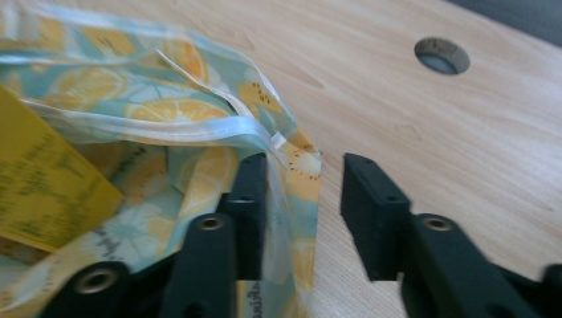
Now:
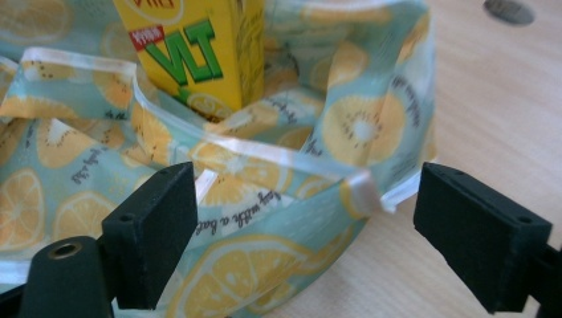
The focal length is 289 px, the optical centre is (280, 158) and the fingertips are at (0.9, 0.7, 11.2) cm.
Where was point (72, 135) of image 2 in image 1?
out of view
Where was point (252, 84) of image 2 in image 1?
[79, 208]
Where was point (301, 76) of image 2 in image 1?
[169, 173]
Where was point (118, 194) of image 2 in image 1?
out of view
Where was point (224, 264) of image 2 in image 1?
out of view
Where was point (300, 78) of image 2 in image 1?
[168, 176]
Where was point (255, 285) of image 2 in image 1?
out of view
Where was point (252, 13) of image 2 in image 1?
[24, 147]
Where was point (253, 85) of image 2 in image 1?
[83, 208]
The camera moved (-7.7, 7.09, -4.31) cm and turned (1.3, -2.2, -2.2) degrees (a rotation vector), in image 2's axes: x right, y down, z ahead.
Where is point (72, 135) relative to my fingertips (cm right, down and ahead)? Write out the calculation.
Same point in image 1: out of view, so can't triangulate
Depth: about 16.0 cm
Right of the camera: about -11.7 cm
Down from the camera: about -1.3 cm
From the fingertips = (right, down, depth) - fingertips = (-11.7, -1.3, 16.0) - (0.9, 0.7, 11.2) = (-12.6, -2.0, 4.8) cm
Between the fingers? no
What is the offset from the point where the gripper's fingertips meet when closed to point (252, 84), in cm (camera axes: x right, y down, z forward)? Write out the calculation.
Same point in image 1: (79, 208)
Lens distortion: small
Corrected for the turn = (79, 208) rotated by (-1.3, 2.2, 2.2) degrees = (92, 206)
Parallax in x = 92 - 252 = -160 px
Pixels from centre = 92 - 280 = -188 px
Depth = (focal length * move right - pixels from centre * move ahead) / parallax = (289 * (-7.7) - (-188) * (-4.31)) / (-160) = (-2225.3 - 810.28) / (-160) = -3035.58 / (-160) = 19.0 cm
Right of the camera = (x - centre x) * depth / focal length = (252 - 280) * 19.0 / 289 = -1.8 cm
Down from the camera = (y - centre y) * depth / focal length = (84 - 158) * 19.0 / 289 = -4.9 cm
From the fingertips = (right, down, depth) - fingertips = (-1.8, -4.9, 19.0) - (0.9, 0.7, 11.2) = (-2.7, -5.6, 7.8) cm
Between the fingers? no
